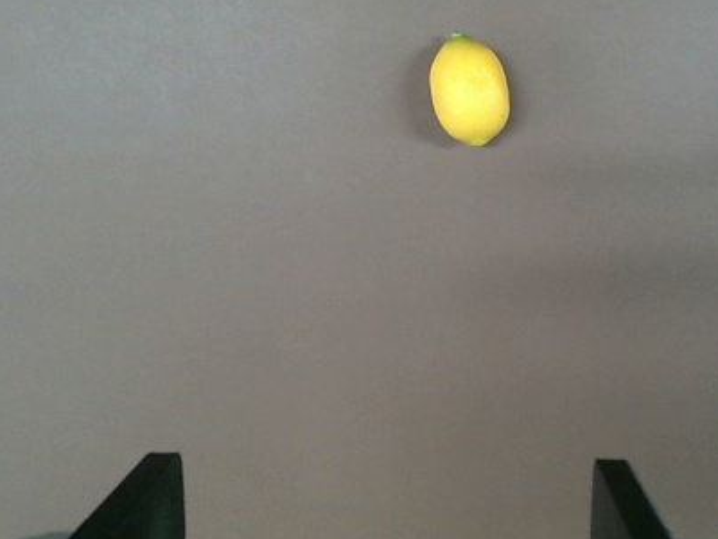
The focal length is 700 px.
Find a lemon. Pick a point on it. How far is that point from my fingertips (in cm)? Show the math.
Where the fingertips would meet: at (389, 493), depth: about 16.4 cm
Lemon: at (469, 78), depth: about 54.8 cm
Ahead = object depth - fingertip depth = 54.8 - 16.4 = 38.4 cm
Right of the fingertips: about 3.9 cm
Down from the fingertips: about -18.2 cm
Total distance = sqrt(ahead^2 + right^2 + down^2) = sqrt(38.4^2 + 3.9^2 + (-18.2)^2) = 42.7 cm
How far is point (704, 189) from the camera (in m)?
0.632
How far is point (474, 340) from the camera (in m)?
0.649
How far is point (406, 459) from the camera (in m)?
0.669
